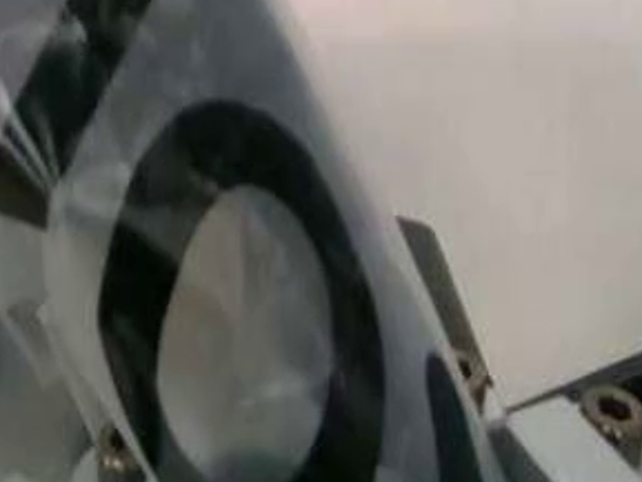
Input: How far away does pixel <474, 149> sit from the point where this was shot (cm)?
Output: 37.6 centimetres
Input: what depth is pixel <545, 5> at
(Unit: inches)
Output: 13.9 inches
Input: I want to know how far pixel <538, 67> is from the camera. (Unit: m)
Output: 0.364 metres
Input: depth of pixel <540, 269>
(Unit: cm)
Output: 40.9 centimetres
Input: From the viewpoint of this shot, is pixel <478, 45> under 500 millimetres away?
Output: yes
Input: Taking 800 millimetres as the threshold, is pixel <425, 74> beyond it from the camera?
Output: no
